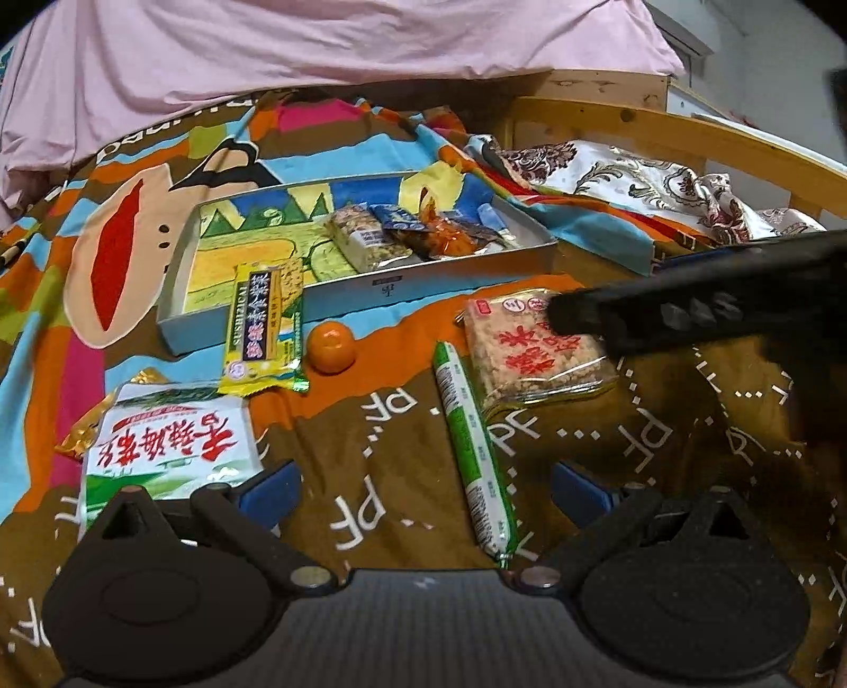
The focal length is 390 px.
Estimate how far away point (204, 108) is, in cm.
49.2
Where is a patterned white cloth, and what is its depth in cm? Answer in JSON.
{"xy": [662, 180], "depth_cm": 40.5}
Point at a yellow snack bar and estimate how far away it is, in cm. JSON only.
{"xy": [264, 328], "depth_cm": 23.5}
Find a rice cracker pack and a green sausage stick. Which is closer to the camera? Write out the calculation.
Rice cracker pack: at (534, 350), depth: about 22.4 cm
Green sausage stick: at (474, 449), depth: about 17.6 cm
Comparison: 17.6 < 22.4
Closer to the camera: green sausage stick
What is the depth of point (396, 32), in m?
0.513
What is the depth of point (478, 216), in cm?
43.5
